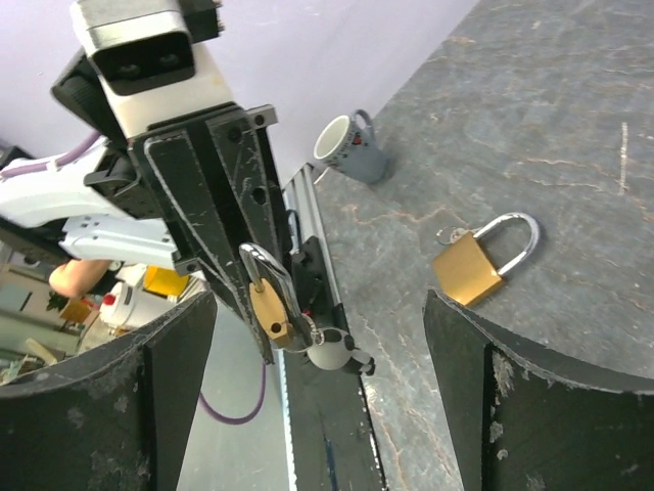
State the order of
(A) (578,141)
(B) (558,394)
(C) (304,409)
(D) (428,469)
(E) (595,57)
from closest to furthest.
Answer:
1. (B) (558,394)
2. (D) (428,469)
3. (A) (578,141)
4. (E) (595,57)
5. (C) (304,409)

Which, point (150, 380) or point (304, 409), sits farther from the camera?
point (304, 409)

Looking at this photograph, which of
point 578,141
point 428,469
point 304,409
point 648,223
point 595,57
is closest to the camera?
point 648,223

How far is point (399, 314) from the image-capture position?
1.397 ft

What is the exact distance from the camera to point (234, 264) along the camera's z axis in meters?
0.203

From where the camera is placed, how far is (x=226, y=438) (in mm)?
575

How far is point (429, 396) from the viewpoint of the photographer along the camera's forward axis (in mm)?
355

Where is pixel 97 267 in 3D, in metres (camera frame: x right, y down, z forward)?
(-0.693, 0.064, 1.206)

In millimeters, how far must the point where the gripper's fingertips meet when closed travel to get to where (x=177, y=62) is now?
133

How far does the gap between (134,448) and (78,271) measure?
1.305 m

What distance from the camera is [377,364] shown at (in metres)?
0.418

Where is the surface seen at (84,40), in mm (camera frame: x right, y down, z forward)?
(-97, -83, 159)

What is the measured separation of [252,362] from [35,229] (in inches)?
13.24

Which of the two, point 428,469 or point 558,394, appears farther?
point 428,469

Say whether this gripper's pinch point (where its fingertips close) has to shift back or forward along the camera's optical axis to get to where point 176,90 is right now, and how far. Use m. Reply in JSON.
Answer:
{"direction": "forward", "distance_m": 0.051}

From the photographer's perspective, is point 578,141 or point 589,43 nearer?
point 578,141

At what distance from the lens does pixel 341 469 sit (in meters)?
0.391

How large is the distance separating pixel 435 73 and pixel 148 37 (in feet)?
1.640

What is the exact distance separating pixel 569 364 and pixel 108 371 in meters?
0.093

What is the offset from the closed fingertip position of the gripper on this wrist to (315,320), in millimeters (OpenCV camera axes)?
(-11, 75, 369)

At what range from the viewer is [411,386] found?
1.230ft

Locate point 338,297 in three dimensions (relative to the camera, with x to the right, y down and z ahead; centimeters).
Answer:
(1.7, 6.6, 52.0)

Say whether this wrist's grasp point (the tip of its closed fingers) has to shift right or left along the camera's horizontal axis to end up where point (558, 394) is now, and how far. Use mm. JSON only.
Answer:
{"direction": "right", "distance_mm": 41}

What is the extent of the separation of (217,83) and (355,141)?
32.9 centimetres

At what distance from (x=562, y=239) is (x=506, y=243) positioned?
4.8cm

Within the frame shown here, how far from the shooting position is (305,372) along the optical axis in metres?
0.499

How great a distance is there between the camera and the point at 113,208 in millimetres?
356
